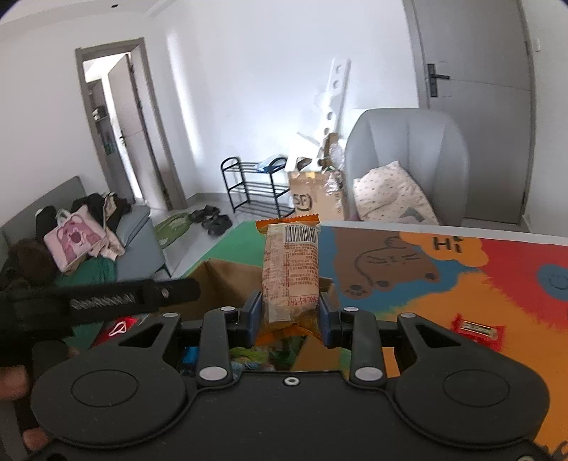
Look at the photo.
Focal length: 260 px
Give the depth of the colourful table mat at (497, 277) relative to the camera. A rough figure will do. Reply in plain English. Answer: About 0.3 meters from the camera.
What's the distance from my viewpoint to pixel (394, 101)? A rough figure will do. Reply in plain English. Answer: It's roughly 1.6 meters from the lens.
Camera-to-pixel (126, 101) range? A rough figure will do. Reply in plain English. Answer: Pixel (126, 101) sits about 2.3 meters away.
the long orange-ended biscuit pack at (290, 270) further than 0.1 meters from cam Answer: Yes
